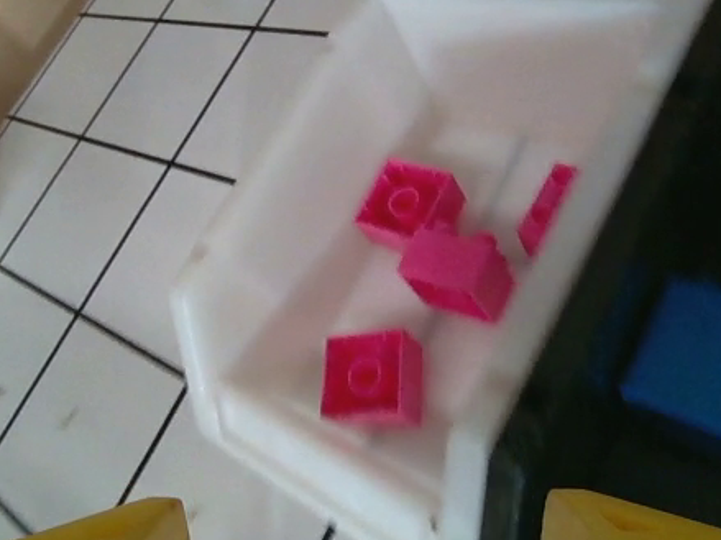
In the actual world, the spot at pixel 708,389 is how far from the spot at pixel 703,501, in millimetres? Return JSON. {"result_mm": 40}
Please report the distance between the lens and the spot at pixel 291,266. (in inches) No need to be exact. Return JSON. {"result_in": 10}
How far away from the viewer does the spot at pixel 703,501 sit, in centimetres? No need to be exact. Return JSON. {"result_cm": 19}
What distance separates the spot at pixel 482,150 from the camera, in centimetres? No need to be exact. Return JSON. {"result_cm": 28}
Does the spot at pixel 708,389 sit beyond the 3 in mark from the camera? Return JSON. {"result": true}
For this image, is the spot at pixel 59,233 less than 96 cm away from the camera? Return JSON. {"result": true}
